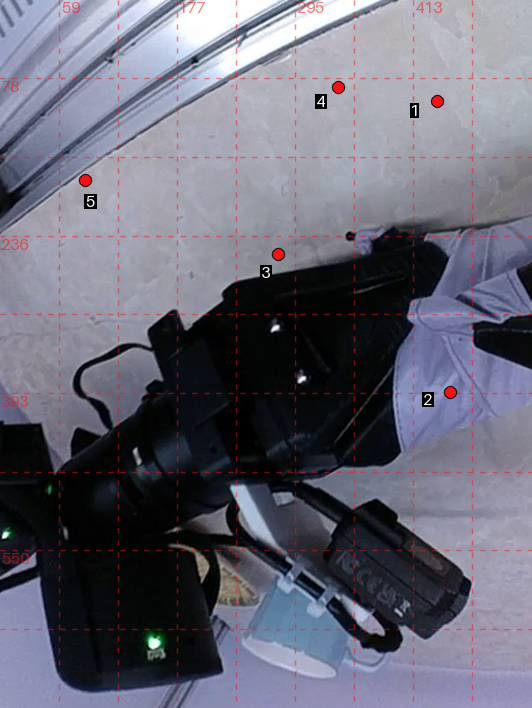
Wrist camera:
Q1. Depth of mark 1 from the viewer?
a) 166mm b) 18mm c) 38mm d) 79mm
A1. a) 166mm

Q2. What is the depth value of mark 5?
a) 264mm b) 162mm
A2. a) 264mm

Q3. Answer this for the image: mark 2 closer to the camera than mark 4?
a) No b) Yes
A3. b) Yes

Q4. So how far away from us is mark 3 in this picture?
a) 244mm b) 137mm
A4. a) 244mm

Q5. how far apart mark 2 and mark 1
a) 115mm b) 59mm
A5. a) 115mm

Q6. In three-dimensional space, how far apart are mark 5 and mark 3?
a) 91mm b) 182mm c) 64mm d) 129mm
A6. d) 129mm

